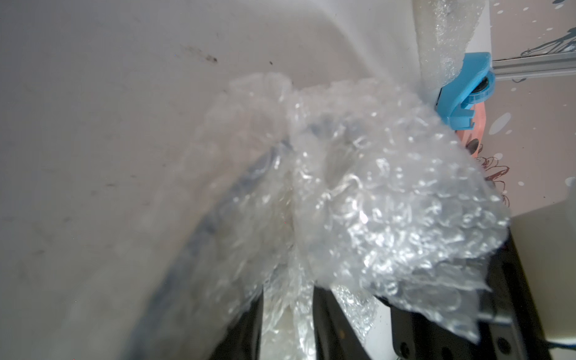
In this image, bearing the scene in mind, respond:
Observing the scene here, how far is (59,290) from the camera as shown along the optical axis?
6.7 centimetres

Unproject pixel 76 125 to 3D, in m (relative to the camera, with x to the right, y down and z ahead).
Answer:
(-0.062, -0.015, 0.060)

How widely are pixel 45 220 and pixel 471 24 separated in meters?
0.326

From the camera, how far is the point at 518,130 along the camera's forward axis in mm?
592

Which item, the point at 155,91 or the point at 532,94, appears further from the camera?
the point at 532,94

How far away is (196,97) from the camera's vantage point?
0.080m

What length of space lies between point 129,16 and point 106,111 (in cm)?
2.8

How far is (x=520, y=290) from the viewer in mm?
109

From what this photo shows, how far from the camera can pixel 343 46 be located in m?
0.130

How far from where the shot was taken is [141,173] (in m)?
0.074

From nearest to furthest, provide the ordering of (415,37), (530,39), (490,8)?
(415,37), (490,8), (530,39)

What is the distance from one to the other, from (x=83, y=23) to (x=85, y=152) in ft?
0.112

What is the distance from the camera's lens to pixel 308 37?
10.9cm

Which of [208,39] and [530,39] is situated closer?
[208,39]

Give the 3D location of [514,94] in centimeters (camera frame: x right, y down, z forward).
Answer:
(66.4, -23.4, 60.6)

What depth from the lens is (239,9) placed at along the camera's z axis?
83 millimetres

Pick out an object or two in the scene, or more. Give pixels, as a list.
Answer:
- wrap (376, 201)

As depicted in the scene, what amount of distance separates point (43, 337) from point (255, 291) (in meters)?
0.068
